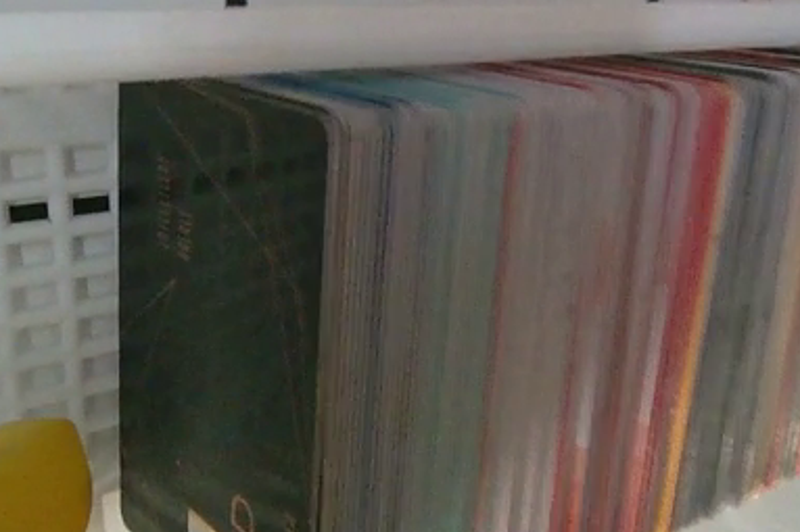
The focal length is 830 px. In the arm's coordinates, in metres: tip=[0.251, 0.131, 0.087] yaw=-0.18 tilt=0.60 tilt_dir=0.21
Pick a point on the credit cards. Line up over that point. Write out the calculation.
Credit cards: at (608, 309)
Where the gripper would land: (384, 388)
Offset right in the picture ≈ 0.039 m
Offset up in the picture ≈ 0.001 m
Picture right, in the arm's axes = (cos(yaw), sin(yaw)) = (cos(-0.18), sin(-0.18)) = (0.984, -0.179)
Picture up, in the arm's axes = (-sin(yaw), cos(yaw)) = (0.179, 0.984)
Move = offset right × picture right + offset up × picture up = 0.039 × (0.984, -0.179) + 0.001 × (0.179, 0.984) = (0.039, -0.006) m
Goal = tip + move = (0.251, 0.131) + (0.039, -0.006) = (0.290, 0.125) m
Length of the move = √(0.039² + (-0.006)²) = 0.039 m
Lined up before the move (within 0.02 m)? 0.039 ≥ 0.02, so no
